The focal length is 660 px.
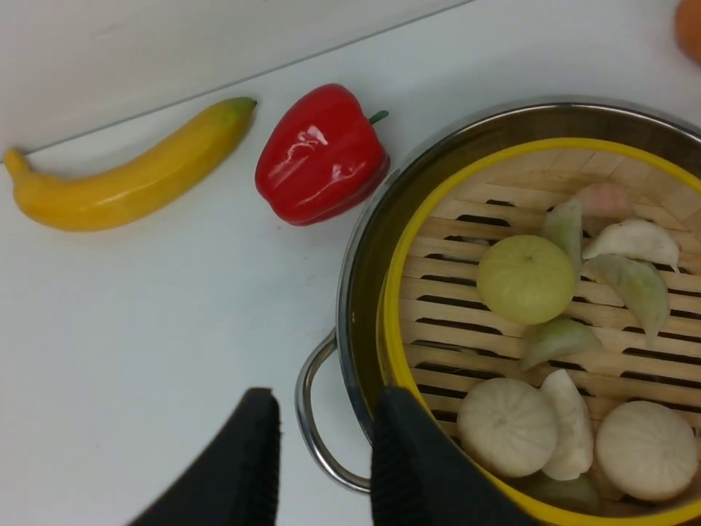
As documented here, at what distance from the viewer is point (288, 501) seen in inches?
16.24

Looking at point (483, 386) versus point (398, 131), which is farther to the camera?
point (398, 131)

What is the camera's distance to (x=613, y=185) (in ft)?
1.379

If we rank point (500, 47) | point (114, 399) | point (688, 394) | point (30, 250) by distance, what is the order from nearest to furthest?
point (688, 394), point (114, 399), point (30, 250), point (500, 47)

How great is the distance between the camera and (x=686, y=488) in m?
0.361

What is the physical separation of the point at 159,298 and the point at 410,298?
0.175m

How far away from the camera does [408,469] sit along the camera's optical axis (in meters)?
0.087

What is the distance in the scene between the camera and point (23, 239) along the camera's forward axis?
18.37 inches

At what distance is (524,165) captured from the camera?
41.4 centimetres

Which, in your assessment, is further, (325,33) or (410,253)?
(325,33)

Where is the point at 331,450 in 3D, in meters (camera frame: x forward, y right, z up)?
(0.423, -0.012, -0.121)

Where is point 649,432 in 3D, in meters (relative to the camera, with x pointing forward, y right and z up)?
(0.353, 0.155, -0.088)

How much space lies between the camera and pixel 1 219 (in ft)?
1.547

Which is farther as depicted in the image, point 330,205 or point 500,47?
point 500,47

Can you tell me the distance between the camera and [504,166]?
1.343 feet

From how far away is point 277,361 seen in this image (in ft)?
1.443

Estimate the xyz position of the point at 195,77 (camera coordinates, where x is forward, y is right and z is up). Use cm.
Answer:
(48.7, -11.5, 13.8)

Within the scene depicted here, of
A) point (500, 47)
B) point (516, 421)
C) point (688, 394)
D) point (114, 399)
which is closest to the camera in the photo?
point (516, 421)

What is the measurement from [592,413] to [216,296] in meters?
0.249

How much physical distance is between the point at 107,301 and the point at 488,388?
10.34 inches

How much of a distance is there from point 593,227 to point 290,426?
0.750 ft

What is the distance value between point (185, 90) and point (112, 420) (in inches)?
9.76

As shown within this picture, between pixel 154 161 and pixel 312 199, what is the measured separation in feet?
0.376
